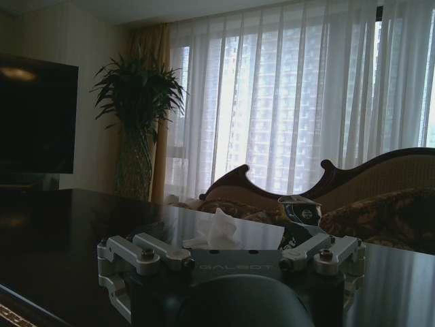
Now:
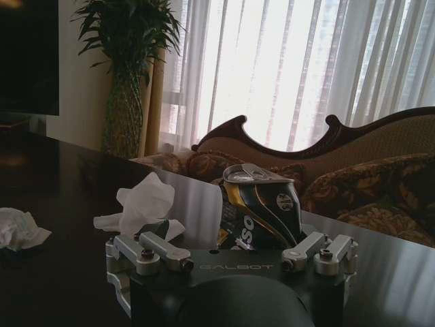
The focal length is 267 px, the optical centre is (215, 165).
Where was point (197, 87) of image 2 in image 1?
[199, 141]
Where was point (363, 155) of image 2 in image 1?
[359, 194]
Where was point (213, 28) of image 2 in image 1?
[211, 90]
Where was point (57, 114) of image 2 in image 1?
[71, 172]
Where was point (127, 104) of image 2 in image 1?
[137, 160]
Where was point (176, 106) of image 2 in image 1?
[179, 159]
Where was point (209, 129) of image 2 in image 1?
[213, 179]
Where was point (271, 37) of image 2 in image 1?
[263, 96]
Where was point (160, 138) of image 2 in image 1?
[165, 190]
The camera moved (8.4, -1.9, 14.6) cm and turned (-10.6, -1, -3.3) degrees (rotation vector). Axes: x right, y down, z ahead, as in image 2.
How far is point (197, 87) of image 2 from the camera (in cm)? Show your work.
In image 1: (199, 141)
Lens distortion: small
With the camera's turn undone = (199, 141) rotated by (10.6, 1, 3.3) degrees = (206, 89)
Disparity in x = 206 - 197 = 9 px, too small to triangulate
Depth by eye ≈ 251.8 cm
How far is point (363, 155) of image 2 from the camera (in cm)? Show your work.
In image 1: (359, 194)
Lens distortion: small
With the camera's turn undone = (359, 194) rotated by (10.6, 1, 3.3) degrees = (364, 153)
Disparity in y = 153 - 155 = -2 px, too small to triangulate
Depth by eye ≈ 138.0 cm
